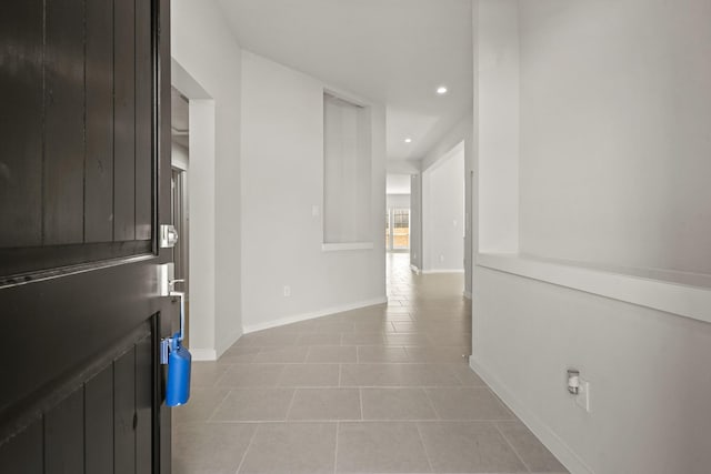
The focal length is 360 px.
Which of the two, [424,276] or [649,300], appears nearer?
[649,300]

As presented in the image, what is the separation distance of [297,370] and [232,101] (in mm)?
2411

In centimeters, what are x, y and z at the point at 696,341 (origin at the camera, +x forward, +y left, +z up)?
(98, -94, -29)

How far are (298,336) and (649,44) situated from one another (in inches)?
124

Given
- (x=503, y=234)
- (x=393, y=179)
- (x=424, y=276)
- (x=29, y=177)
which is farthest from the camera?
(x=393, y=179)

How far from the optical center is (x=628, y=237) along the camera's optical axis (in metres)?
1.64

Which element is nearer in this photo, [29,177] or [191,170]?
[29,177]

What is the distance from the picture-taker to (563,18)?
2045mm

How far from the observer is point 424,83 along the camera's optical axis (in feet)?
14.4

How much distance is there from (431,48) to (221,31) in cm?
196

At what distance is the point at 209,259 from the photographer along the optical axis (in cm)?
284

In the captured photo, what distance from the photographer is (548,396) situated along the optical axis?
1.68 metres

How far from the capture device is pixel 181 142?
5.28 meters

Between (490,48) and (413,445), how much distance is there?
2557mm

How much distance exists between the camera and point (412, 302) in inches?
200

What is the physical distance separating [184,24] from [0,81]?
2.30 m

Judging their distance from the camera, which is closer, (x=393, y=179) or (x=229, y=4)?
(x=229, y=4)

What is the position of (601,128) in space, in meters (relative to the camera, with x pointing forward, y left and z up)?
(1.78, -1.23, 0.54)

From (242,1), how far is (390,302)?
151 inches

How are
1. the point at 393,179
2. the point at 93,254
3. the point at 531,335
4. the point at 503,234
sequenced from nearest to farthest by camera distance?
the point at 93,254
the point at 531,335
the point at 503,234
the point at 393,179

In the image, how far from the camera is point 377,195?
4.94 meters

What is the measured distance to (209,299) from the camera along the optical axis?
2838 mm

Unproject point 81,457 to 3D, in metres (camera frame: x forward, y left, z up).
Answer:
(0.63, 0.49, -0.39)
